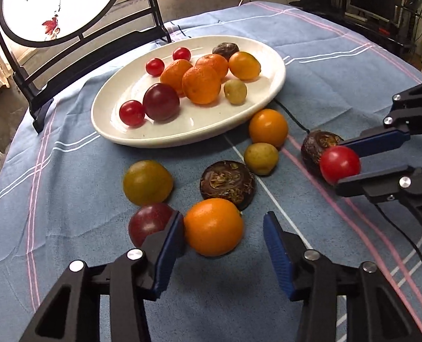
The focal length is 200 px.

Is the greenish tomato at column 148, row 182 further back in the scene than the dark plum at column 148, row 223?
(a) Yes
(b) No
a
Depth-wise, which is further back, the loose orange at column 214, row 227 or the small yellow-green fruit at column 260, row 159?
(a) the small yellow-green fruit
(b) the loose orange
a
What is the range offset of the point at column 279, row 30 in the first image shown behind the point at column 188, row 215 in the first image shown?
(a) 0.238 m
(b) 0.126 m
a
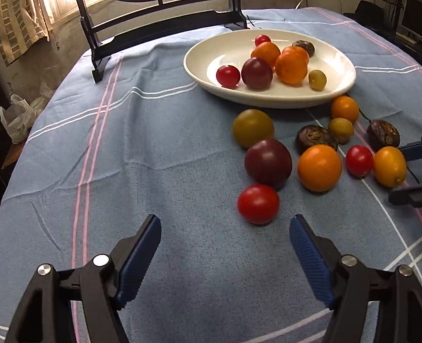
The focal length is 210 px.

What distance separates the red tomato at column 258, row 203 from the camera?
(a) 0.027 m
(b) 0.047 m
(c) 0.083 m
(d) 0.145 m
d
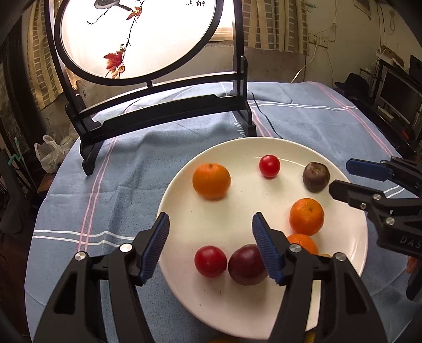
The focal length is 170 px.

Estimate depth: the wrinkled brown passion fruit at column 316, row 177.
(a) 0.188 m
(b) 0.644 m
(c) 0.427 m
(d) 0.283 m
a
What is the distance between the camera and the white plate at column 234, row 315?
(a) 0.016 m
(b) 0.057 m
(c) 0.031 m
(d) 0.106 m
d
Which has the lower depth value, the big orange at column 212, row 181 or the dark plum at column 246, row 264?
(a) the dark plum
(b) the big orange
a
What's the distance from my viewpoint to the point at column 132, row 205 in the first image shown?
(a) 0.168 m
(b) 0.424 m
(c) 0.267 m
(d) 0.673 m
a
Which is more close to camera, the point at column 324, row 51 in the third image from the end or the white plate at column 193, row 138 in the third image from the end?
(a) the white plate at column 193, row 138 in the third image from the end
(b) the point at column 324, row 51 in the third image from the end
a
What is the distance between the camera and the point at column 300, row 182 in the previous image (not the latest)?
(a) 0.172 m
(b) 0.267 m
a
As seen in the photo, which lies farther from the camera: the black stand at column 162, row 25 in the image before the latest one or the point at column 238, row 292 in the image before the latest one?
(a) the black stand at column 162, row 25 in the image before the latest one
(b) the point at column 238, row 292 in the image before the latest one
a
